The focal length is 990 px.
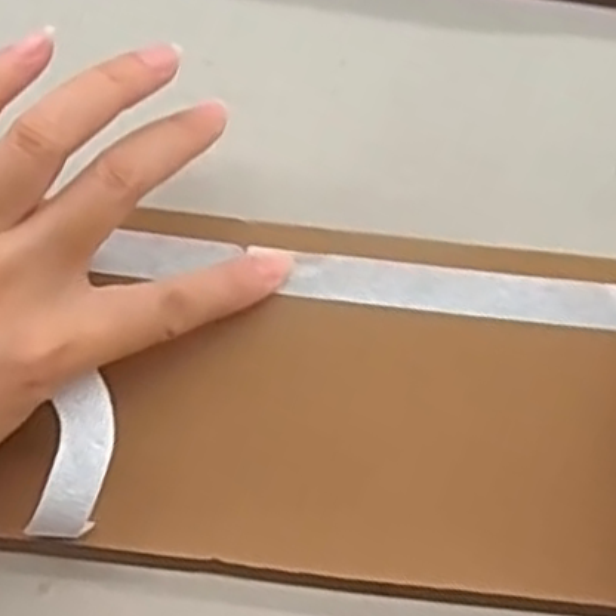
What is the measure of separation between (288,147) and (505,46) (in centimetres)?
8.7

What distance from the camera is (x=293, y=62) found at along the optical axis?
1.160ft

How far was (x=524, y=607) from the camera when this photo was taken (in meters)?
0.319

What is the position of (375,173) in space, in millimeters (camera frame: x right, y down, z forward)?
(24, -48, 352)

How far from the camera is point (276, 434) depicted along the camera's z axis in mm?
325

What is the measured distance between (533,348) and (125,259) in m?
0.136

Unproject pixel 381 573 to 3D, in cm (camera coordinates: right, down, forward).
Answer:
(2.2, 8.2, 32.3)

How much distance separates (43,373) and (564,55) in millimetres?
213

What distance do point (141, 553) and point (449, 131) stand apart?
0.579 feet

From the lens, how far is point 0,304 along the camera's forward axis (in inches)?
10.48

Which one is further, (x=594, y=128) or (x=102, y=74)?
(x=594, y=128)

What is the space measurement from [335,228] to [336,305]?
0.103 ft

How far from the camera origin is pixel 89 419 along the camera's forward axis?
28.8cm

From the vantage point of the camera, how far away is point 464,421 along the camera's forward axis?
328 mm

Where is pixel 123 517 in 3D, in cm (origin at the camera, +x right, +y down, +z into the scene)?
(-5.7, 6.4, 31.2)

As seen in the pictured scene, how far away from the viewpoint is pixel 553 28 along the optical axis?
1.163ft

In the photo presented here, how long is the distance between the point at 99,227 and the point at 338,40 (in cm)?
13.1

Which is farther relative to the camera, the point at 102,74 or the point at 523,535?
the point at 523,535

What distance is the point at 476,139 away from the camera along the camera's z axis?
35.2 centimetres

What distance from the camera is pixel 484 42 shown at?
35.6cm
